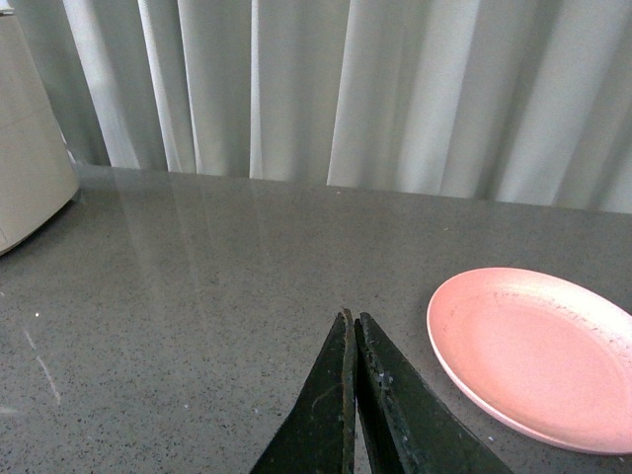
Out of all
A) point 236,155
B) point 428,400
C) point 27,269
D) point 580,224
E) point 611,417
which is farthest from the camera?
point 236,155

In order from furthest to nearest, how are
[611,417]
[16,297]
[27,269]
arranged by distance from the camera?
[27,269] > [16,297] > [611,417]

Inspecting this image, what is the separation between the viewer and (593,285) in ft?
1.600

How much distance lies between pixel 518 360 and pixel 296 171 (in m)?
0.496

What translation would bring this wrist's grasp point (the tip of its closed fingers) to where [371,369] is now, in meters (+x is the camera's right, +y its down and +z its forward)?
(0.002, 0.004, -0.024)

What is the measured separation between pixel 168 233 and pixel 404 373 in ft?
1.889

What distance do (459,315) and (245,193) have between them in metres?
0.442

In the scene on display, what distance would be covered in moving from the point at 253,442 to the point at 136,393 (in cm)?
12.0

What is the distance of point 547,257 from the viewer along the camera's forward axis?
542 mm

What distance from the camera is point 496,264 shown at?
0.528 metres

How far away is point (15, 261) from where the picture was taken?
532 millimetres

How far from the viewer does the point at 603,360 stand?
0.384m

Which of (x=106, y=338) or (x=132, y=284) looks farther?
(x=132, y=284)

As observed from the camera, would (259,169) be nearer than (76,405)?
No

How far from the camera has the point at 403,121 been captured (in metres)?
0.656

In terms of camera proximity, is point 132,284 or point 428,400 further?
point 132,284

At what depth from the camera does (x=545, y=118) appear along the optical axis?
0.600 m

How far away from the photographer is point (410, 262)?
0.530 metres

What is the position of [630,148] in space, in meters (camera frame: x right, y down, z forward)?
(0.500, -0.149, 0.620)

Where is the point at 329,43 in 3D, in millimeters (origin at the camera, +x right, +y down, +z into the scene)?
(22, -312, 615)

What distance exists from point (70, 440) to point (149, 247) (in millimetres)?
294

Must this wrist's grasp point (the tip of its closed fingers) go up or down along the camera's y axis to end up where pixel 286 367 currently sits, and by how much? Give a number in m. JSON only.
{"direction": "down", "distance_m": 0.099}

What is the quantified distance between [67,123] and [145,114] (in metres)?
0.179

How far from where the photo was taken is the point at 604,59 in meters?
0.544

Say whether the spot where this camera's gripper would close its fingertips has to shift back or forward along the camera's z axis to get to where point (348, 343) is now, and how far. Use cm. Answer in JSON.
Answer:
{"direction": "back", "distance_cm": 1.8}

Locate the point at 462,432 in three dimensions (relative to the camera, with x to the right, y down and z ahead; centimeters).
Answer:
(2.3, 3.0, 6.2)

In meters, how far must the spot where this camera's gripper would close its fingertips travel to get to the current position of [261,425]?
0.266
